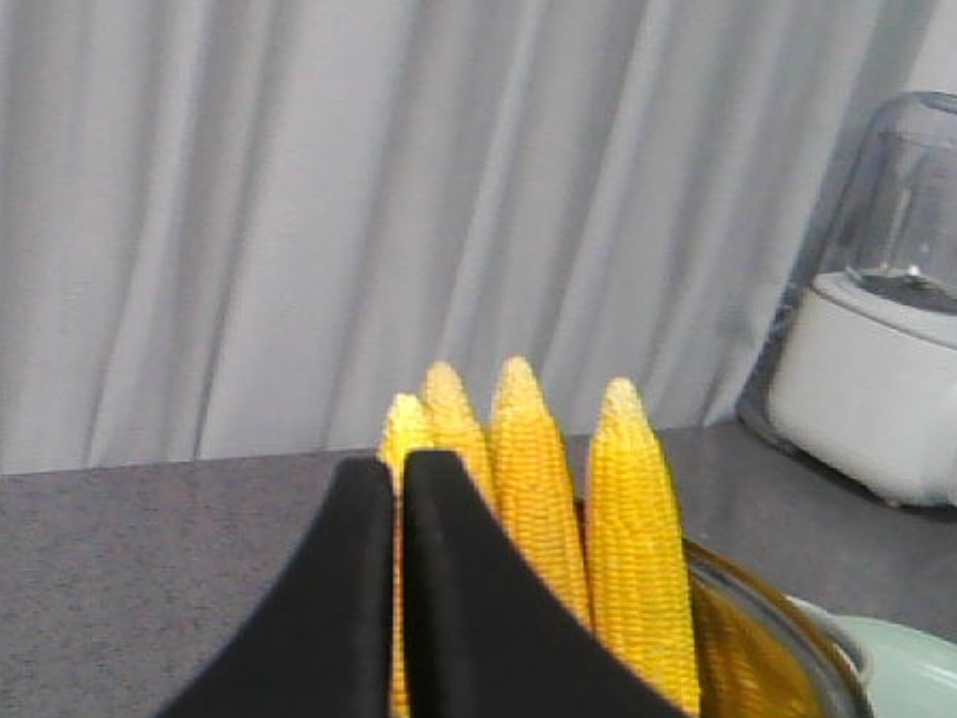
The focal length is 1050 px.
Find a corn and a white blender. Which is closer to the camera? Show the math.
Corn: pixel (637, 565), depth ≈ 51.6 cm
White blender: pixel (917, 379), depth ≈ 92.2 cm
Compare the depths: 51.6 < 92.2
Answer: corn
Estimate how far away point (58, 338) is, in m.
0.745
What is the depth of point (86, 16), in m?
0.681
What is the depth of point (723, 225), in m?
0.972
